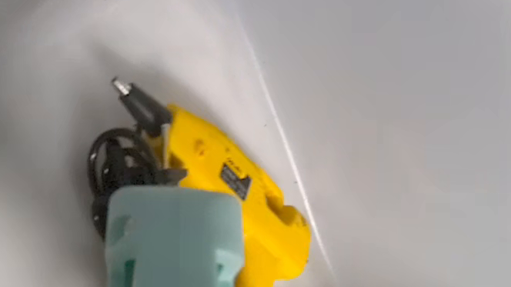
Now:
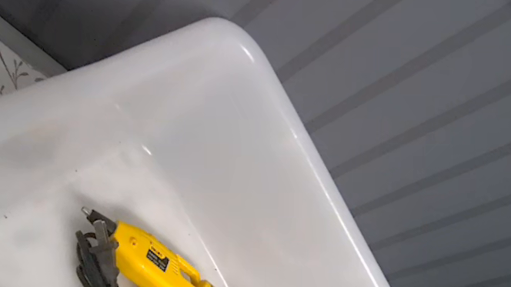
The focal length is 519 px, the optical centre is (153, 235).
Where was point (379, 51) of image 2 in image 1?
out of view
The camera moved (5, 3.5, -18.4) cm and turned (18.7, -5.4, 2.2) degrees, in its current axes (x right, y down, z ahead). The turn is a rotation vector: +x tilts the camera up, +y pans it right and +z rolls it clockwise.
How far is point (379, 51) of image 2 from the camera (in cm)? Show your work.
Match in image 1: out of view, so can't triangulate
Depth ≈ 38.6 cm
